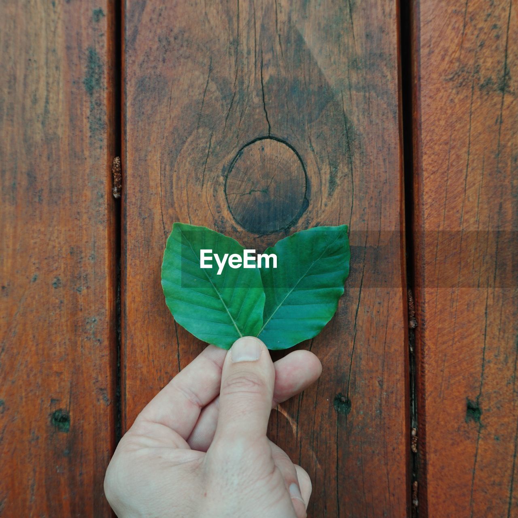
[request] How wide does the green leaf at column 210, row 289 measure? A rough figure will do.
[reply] Width-wise, the green leaf at column 210, row 289 comes in at 6 centimetres.
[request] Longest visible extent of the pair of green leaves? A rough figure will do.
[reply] The overall length of the pair of green leaves works out to 11 centimetres.
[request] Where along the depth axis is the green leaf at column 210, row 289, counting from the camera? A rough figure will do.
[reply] From where the picture was taken, the green leaf at column 210, row 289 is about 33 centimetres away.
